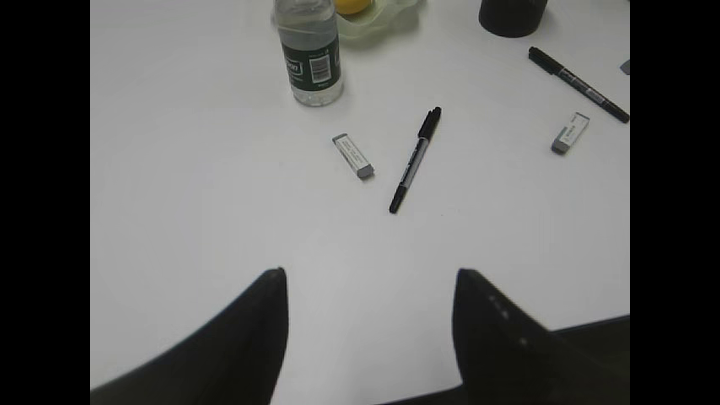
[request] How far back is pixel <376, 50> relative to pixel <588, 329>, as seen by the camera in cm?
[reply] 19.2 cm
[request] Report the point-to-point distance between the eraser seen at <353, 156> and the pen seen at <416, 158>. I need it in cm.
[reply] 6.4 cm
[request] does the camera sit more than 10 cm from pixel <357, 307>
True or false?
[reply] true
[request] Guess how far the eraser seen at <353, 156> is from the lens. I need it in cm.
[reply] 41.5 cm
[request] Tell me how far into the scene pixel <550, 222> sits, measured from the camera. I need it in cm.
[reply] 37.8 cm
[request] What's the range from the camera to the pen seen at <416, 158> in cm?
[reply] 41.3 cm
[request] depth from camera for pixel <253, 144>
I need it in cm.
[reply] 44.0 cm
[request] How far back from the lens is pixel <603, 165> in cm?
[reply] 41.2 cm
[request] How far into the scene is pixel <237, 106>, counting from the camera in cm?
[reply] 47.3 cm
